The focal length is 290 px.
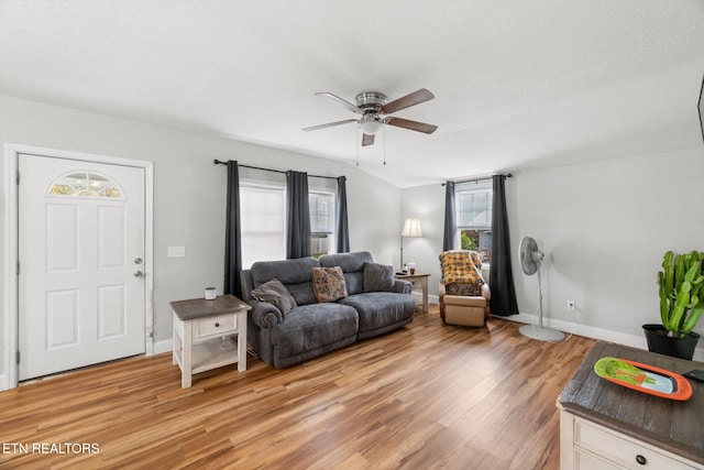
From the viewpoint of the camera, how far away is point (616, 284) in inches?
139

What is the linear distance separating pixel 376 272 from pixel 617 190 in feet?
10.4

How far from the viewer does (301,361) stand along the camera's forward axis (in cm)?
296

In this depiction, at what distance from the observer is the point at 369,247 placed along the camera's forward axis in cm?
523

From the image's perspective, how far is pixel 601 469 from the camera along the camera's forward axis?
105cm

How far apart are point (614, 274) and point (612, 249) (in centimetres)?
31

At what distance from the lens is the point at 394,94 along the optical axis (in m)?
2.43

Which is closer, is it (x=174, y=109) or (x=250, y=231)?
(x=174, y=109)

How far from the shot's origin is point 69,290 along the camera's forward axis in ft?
8.91

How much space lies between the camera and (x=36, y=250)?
8.42 feet

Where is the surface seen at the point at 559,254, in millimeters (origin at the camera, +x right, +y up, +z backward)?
(2853, -272, -3957)

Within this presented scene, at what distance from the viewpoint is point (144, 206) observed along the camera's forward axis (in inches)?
121

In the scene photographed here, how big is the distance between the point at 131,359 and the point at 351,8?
3.69 m

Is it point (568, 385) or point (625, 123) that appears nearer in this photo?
point (568, 385)

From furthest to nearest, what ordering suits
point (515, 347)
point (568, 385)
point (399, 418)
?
point (515, 347)
point (399, 418)
point (568, 385)

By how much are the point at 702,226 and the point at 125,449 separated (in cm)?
543

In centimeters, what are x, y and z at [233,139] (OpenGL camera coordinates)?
(-148, 120, -360)

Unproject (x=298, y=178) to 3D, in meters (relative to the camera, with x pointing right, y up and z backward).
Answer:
(-0.76, 0.80, -4.08)

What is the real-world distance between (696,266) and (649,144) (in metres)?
1.35

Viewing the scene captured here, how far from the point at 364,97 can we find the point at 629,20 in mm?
1627

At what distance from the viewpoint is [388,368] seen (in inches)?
113

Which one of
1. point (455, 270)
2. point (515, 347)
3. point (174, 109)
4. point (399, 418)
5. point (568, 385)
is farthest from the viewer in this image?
point (455, 270)

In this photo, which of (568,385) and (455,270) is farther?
(455,270)
